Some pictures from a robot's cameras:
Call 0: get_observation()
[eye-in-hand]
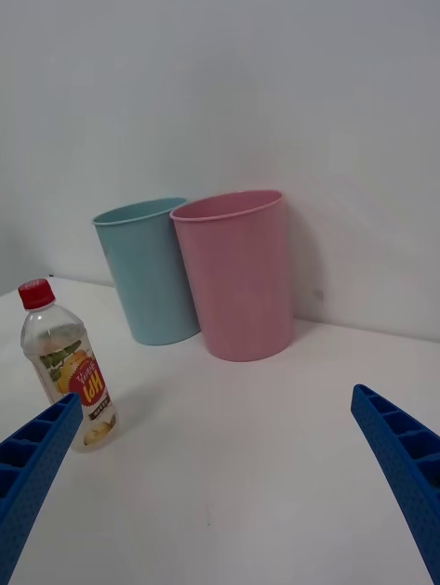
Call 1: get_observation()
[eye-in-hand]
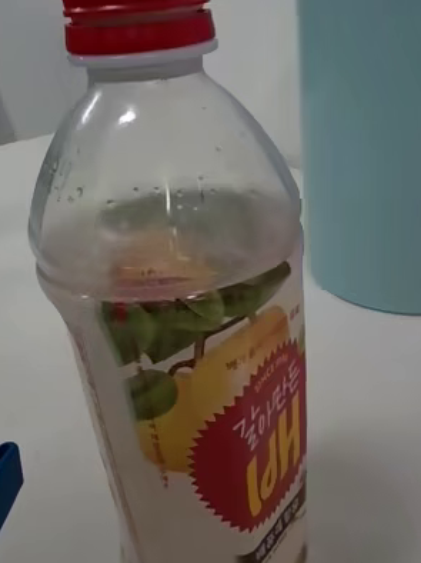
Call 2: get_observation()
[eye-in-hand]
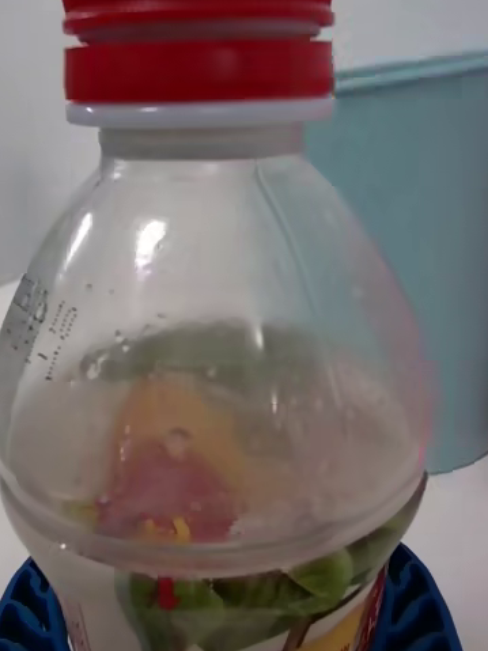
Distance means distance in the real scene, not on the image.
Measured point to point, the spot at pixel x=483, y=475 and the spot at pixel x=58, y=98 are 72.1 centimeters apart.
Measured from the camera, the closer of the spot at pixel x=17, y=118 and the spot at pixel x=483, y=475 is the spot at pixel x=483, y=475.
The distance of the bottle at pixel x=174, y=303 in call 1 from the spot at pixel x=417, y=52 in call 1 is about 22.5 centimeters.
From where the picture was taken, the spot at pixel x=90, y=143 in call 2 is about 75.1 centimeters away.
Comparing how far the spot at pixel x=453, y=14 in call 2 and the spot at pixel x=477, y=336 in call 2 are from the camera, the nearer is the spot at pixel x=477, y=336 in call 2.
